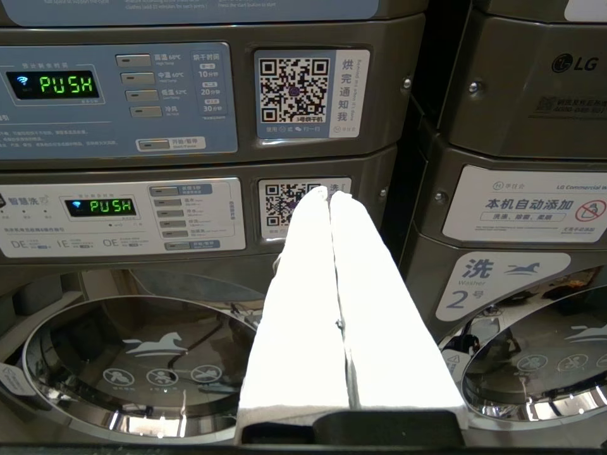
am i right that point column 559, row 54 is further from camera than point column 485, row 143
Reply YES or NO.
NO
Tell me the distance from the viewpoint to point column 105, row 278. Report lengths in centimeters. A rough figure will do.
52 centimetres
Range to point column 45, row 57, in centimeters? A rough figure will do.
33 centimetres
